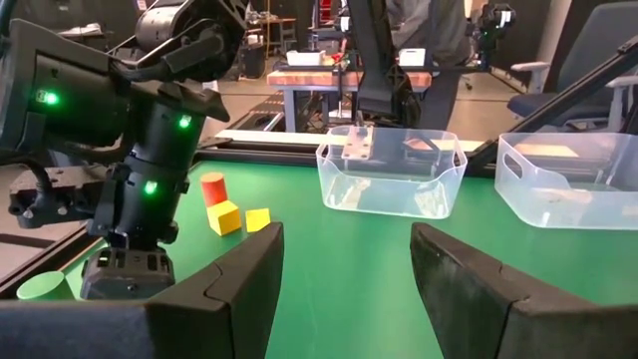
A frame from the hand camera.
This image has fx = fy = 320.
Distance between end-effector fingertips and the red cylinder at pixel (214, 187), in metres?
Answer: 0.337
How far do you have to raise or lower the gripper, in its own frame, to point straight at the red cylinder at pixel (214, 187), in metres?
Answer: down 0.093
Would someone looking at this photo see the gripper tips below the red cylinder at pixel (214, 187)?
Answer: yes
